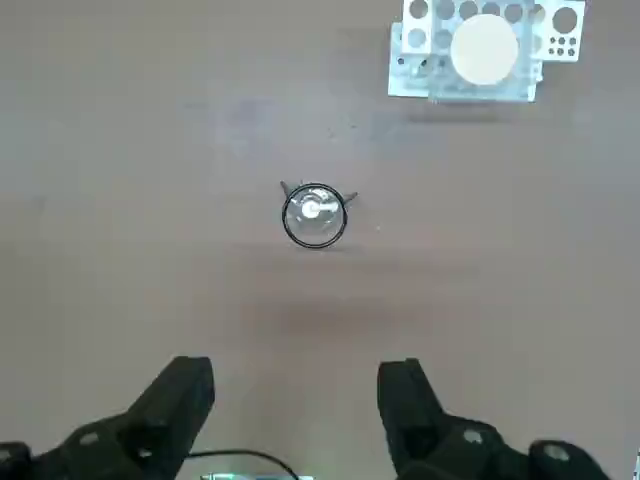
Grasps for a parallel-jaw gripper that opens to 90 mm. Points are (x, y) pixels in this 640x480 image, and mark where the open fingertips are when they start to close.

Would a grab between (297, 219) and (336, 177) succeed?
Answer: Yes

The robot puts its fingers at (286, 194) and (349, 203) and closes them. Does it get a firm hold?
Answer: Yes

